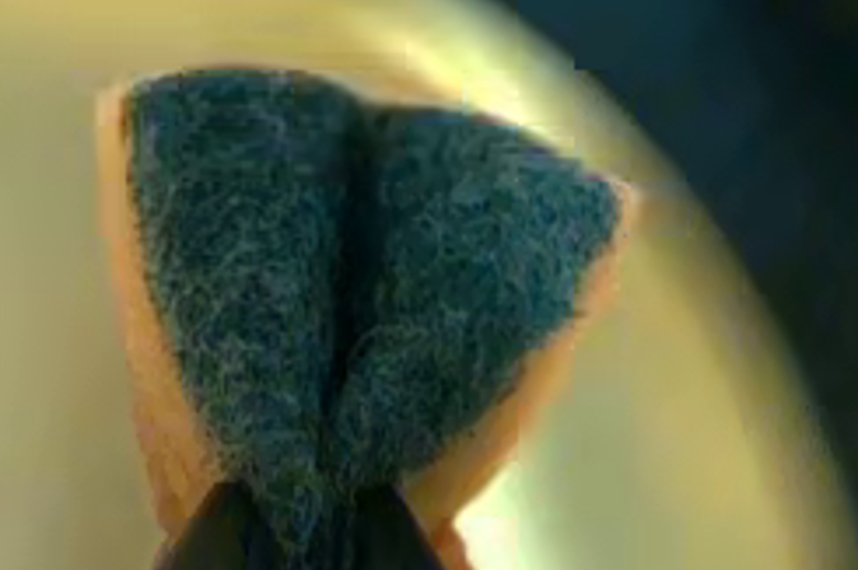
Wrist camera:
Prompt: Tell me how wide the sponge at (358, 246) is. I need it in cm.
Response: Best guess: 3.9 cm.

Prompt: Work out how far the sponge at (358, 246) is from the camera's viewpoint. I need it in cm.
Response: Looks like 10.2 cm.

